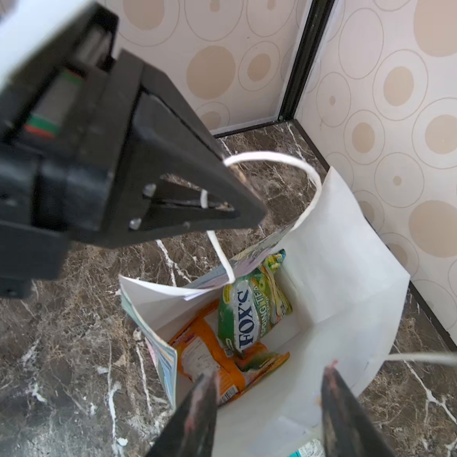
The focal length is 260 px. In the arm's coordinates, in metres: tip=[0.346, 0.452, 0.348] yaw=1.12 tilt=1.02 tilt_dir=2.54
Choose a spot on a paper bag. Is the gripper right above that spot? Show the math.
Paper bag: at (340, 275)
Going straight down, the gripper lands at: (212, 398)
Offset right in the picture ≈ 0.106 m
Offset up in the picture ≈ 0.100 m
Picture right, in the arm's axes = (cos(yaw), sin(yaw)) = (cos(1.12), sin(1.12)) = (0.436, 0.900)
Picture up, in the arm's axes = (-sin(yaw), cos(yaw)) = (-0.900, 0.436)
Move = offset right × picture right + offset up × picture up = 0.106 × (0.436, 0.900) + 0.100 × (-0.900, 0.436) = (-0.044, 0.139) m
Target = tip + move = (0.346, 0.452) + (-0.044, 0.139) = (0.302, 0.591) m
Distance to move = √((-0.044)² + 0.139²) = 0.146 m
Lined up (within 0.02 m)? 0.146 ≥ 0.02, so no
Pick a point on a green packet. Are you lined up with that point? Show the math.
Green packet: at (254, 316)
Going straight down, the gripper lands at: (212, 398)
Offset right in the picture ≈ 0.039 m
Offset up in the picture ≈ 0.085 m
Picture right, in the arm's axes = (cos(yaw), sin(yaw)) = (cos(1.12), sin(1.12)) = (0.436, 0.900)
Picture up, in the arm's axes = (-sin(yaw), cos(yaw)) = (-0.900, 0.436)
Move = offset right × picture right + offset up × picture up = 0.039 × (0.436, 0.900) + 0.085 × (-0.900, 0.436) = (-0.059, 0.072) m
Target = tip + move = (0.346, 0.452) + (-0.059, 0.072) = (0.287, 0.524) m
Distance to move = √((-0.059)² + 0.072²) = 0.093 m
Lined up (within 0.02 m)? 0.093 ≥ 0.02, so no
